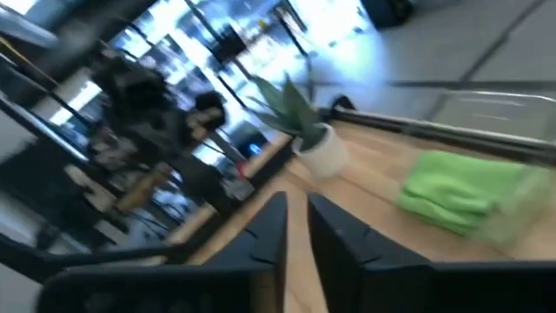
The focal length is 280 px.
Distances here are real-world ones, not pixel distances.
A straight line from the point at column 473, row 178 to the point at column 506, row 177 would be 0.04 metres long.
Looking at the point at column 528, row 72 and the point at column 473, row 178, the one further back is the point at column 528, row 72.
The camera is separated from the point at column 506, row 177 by 0.33 metres.
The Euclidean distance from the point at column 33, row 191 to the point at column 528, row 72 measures 3.08 metres.
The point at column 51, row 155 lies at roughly 1.99 metres from the camera.
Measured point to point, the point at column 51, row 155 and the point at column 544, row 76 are 3.09 metres apart.
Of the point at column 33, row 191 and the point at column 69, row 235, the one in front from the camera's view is the point at column 69, row 235.
